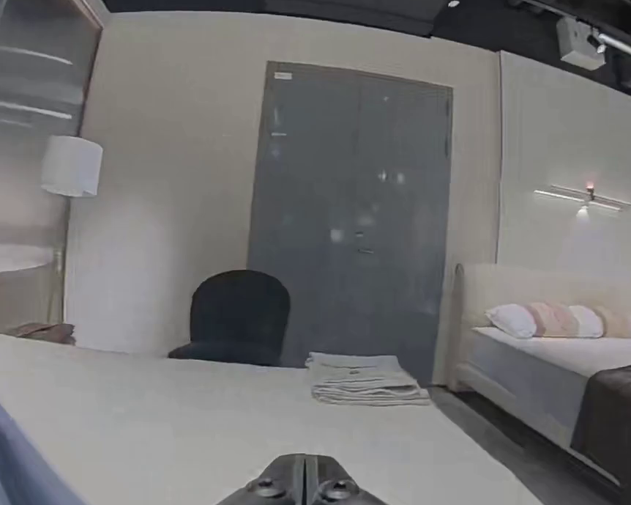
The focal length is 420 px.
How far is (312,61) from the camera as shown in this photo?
290.3 centimetres

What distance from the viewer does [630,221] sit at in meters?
3.15

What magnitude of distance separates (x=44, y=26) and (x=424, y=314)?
3.26 m

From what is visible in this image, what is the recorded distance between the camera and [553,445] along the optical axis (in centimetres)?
171.0

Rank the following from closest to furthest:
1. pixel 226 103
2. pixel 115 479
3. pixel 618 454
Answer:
pixel 115 479, pixel 618 454, pixel 226 103

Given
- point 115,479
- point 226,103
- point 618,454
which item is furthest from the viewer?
point 226,103

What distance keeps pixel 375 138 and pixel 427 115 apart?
0.47 m

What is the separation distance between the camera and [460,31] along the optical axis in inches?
119.63

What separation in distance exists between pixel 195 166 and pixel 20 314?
1522mm

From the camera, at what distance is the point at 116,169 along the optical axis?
8.910ft

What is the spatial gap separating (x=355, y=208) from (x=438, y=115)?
993mm

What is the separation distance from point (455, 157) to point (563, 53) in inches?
63.73

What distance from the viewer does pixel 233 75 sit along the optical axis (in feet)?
9.32

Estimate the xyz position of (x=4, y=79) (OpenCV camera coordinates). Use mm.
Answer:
(-1683, -968, 1730)

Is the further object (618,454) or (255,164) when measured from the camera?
(255,164)

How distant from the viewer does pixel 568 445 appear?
144.4cm

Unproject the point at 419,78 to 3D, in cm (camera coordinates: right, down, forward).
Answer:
(79.5, -135.4, 299.0)

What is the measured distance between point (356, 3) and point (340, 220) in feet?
5.32

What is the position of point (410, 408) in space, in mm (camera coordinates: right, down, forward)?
(239, 389, 978)

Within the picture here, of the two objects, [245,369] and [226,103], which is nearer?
[245,369]

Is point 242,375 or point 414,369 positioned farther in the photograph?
point 414,369

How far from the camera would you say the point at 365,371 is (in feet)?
3.81

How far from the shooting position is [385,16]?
281.3cm
